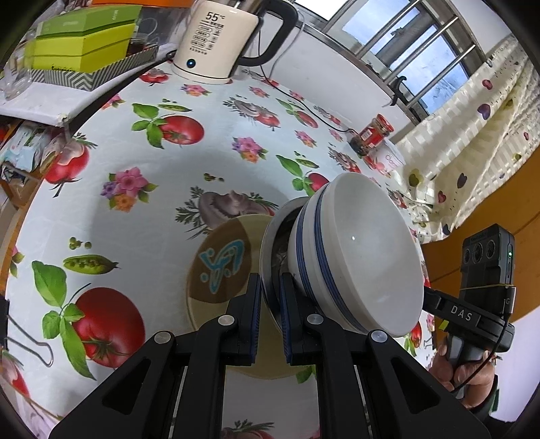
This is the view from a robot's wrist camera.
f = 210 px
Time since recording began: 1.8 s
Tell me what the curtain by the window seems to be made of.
It seems to be made of fabric.
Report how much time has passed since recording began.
1.8 s
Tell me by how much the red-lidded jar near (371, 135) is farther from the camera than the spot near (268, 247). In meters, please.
0.36
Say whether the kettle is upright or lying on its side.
The kettle is standing upright.
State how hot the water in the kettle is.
Can't tell from the photo.
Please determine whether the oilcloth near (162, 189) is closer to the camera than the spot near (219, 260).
no
